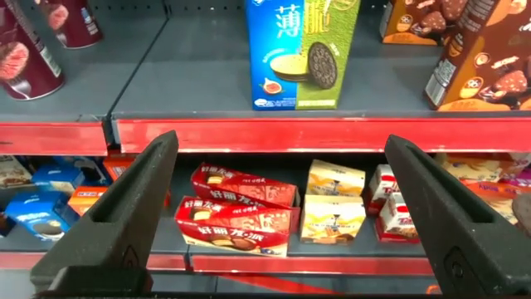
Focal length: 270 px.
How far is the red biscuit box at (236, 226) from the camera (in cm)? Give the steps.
Actual span ≈ 23.2 cm
Edge pixels: (175, 217), (289, 234)
Span in the image = √((289 - 175)² + (234 - 217)²) = 115 px
Distance = focal length · actual span / span in the image = 270 · 23.2 / 115 = 54.5 cm
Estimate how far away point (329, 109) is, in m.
0.310
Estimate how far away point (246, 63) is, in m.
0.385
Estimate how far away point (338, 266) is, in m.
0.615
